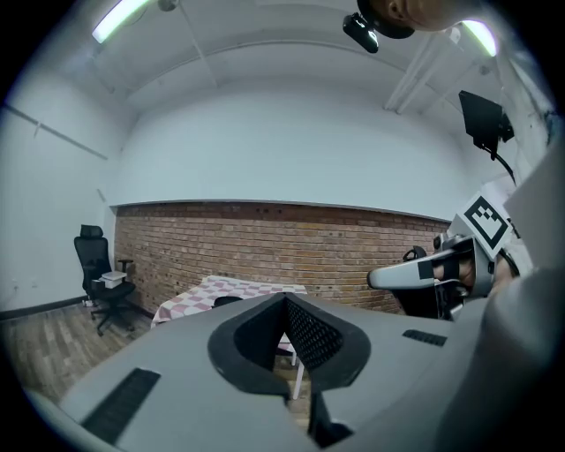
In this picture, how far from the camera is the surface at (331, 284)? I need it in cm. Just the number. 106.5
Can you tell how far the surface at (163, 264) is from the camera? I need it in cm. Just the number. 112.5
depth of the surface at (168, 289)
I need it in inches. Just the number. 43.3
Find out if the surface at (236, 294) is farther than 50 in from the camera No
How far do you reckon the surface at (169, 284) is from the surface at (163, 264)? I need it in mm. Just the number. 225
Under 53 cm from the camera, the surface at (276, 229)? No
